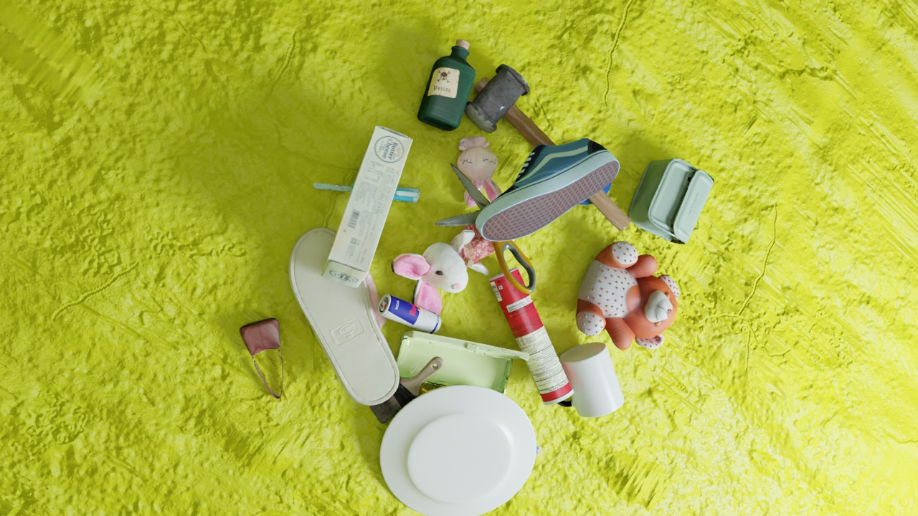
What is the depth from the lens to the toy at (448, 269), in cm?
99.5
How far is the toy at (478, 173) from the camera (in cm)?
101.8
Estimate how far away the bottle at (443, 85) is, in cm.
99.2
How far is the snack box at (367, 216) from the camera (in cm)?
92.2
